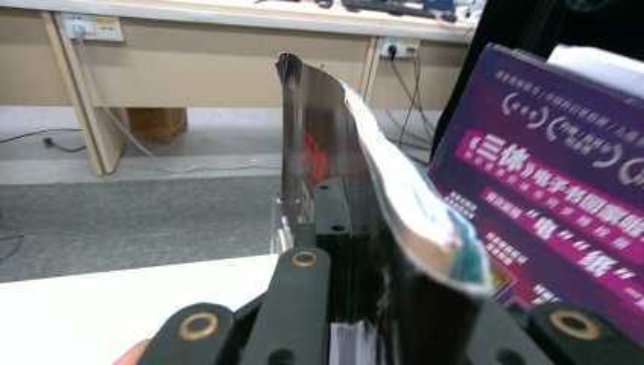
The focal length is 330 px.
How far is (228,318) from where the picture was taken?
0.061 metres

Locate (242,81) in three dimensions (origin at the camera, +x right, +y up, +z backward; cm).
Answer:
(-33.5, 42.9, -139.3)

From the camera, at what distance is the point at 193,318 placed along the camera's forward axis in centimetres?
6.0

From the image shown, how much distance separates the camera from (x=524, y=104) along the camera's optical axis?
0.689 feet

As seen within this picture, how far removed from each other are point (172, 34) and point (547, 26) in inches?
51.57

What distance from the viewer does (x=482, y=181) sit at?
0.797 feet

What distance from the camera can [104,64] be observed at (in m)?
1.232

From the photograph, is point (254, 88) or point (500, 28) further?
point (254, 88)

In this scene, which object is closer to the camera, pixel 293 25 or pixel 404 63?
pixel 293 25

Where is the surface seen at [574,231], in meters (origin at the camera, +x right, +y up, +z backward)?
(0.147, -0.028, -0.189)

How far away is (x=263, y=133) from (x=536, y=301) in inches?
74.77

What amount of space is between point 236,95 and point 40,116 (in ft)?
3.992

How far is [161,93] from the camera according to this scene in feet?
4.428

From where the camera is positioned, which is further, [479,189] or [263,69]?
[263,69]

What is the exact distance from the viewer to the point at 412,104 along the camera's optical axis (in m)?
1.650

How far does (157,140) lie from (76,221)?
0.637 metres

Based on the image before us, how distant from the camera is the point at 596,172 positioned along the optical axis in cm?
18.0
